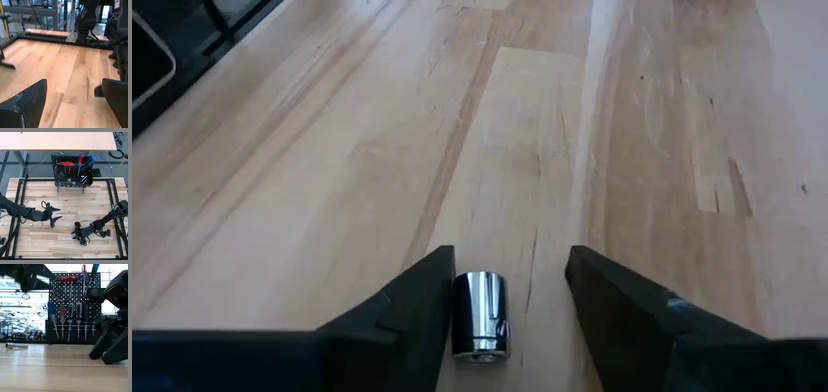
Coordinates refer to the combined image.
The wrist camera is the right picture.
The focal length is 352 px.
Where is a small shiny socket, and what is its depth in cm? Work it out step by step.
Position in the image: (480, 316)
Edges: (480, 271), (480, 360)
Apparent size = 360 - 271 = 89 px
Real size ~ 1.7 cm
Distance from the camera = focal length * real size / apparent size = 352 * 1.7 / 89 = 6.7 cm
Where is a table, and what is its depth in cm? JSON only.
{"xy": [328, 173], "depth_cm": 9.4}
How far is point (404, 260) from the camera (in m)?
0.08
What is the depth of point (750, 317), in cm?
7.5
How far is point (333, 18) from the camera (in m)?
0.13
